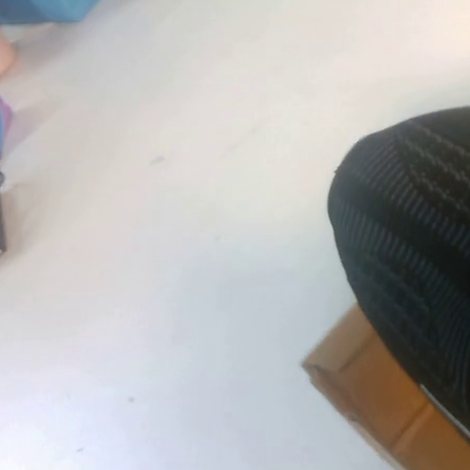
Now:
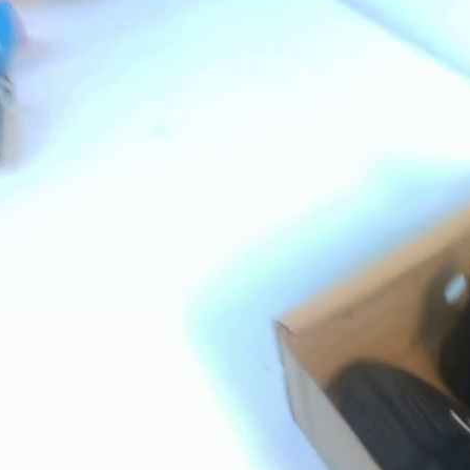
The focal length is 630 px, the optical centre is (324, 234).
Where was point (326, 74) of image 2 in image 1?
[305, 22]
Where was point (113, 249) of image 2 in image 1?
[127, 308]
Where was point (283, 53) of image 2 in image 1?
[252, 18]
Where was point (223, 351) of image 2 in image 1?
[272, 393]
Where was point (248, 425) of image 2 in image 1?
out of view
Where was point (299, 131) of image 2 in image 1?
[292, 100]
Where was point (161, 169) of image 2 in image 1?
[157, 199]
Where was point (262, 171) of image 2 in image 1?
[263, 161]
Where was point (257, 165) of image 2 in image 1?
[256, 156]
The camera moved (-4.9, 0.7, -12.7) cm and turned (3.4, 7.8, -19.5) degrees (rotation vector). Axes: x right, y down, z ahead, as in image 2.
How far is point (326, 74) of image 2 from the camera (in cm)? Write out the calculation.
Same point in image 1: (305, 22)
Lens distortion: small
With the camera's turn undone = (305, 22) rotated by (-3.4, -7.8, 19.5) degrees = (286, 53)
Disparity in x = 286 - 326 = -40 px
Pixels from centre = 286 - 324 = -38 px
Depth = (focal length × move right - pixels from centre × move ahead) / disparity = (630 × (-4.9) - (-38) × (-12.7)) / (-40) = (-3087 - 482.6) / (-40) = -3569.6 / (-40) = 89.2 cm
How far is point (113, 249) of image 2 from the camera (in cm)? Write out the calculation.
Same point in image 1: (127, 308)
Lens distortion: small
With the camera's turn undone = (127, 308) rotated by (-3.4, -7.8, 19.5) degrees = (7, 261)
Disparity in x = 7 - 113 = -106 px
Pixels from centre = 7 - 324 = -317 px
Depth = (focal length × move right - pixels from centre × move ahead) / disparity = (630 × (-4.9) - (-317) × (-12.7)) / (-106) = (-3087 - 4025.9) / (-106) = -7112.9 / (-106) = 67.1 cm
